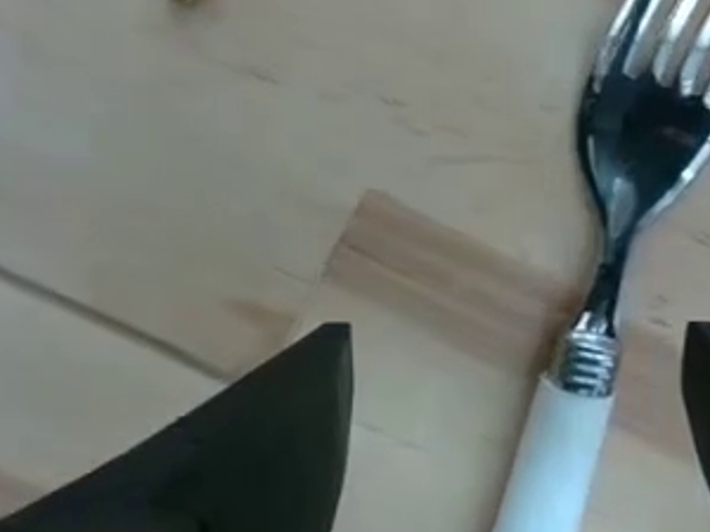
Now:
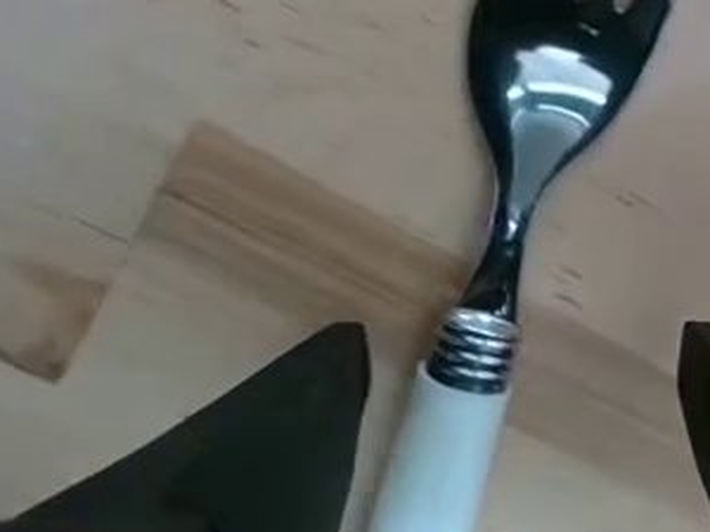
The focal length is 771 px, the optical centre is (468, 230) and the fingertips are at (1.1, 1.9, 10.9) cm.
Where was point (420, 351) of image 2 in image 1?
[542, 364]
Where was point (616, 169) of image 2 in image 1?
[697, 217]
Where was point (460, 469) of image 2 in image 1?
[574, 460]
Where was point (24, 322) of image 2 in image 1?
[234, 348]
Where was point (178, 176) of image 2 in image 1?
[352, 232]
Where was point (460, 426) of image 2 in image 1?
[574, 424]
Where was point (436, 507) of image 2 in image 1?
[558, 490]
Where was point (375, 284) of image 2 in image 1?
[509, 313]
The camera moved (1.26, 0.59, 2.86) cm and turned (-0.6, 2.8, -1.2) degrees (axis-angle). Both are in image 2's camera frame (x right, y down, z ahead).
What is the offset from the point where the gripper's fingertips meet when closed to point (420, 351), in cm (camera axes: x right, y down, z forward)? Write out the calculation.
In image 1: (542, 364)
Lens distortion: small
With the camera's turn undone = (542, 364) rotated by (0.6, -2.8, 1.2) degrees = (501, 356)
Shift in x = 501 - 420 = 81 px
Pixels from centre = 501 - 468 = 33 px
Depth = (focal length * move right - pixels from centre * move ahead) / shift = (771 * 1.26 - 33 * 2.86) / 81 = (971.46 - 94.38) / 81 = 877.08 / 81 = 10.8 cm
Right of the camera = (x - centre x) * depth / focal length = (420 - 468) * 10.8 / 771 = -0.7 cm
Down from the camera = (y - centre y) * depth / focal length = (351 - 230) * 10.8 / 771 = 1.7 cm
From the fingertips = (right, down, depth) - fingertips = (-0.7, 1.7, 10.8) - (1.1, 1.9, 10.9) = (-1.8, -0.2, -0.1) cm
Would the fingertips close on that exact spot? yes
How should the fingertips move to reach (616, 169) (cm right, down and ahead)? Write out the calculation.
In image 1: (697, 217)
Lens distortion: small
With the camera's turn undone = (697, 217) rotated by (0.6, -2.8, 1.2) degrees = (657, 213)
Shift in y = 213 - 169 = 44 px
Pixels from centre = 213 - 230 = -17 px
Depth = (focal length * move down - pixels from centre * move ahead) / shift = (771 * 0.59 - (-17) * 2.86) / 44 = (454.89 - (-48.62)) / 44 = 503.51 / 44 = 11.4 cm
Right of the camera = (x - centre x) * depth / focal length = (616 - 468) * 11.4 / 771 = 2.2 cm
Down from the camera = (y - centre y) * depth / focal length = (169 - 230) * 11.4 / 771 = -0.9 cm
From the fingertips = (right, down, depth) - fingertips = (2.2, -0.9, 11.4) - (1.1, 1.9, 10.9) = (1.1, -2.8, 0.5) cm
Would the fingertips close on that exact spot? no
